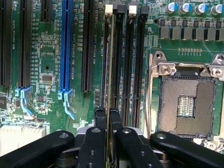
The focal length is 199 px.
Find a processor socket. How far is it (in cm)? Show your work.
Location: (189, 106)
Edge pixels: (159, 104), (212, 108)
Apparent span = √((212 - 159)² + (108 - 104)²) = 53 px
Actual span ≈ 4.9 cm
Distance = focal length · actual span / apparent span = 199 · 4.9 / 53 = 18.4 cm
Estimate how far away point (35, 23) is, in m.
0.20
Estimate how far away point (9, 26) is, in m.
0.19
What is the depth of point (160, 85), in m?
0.19
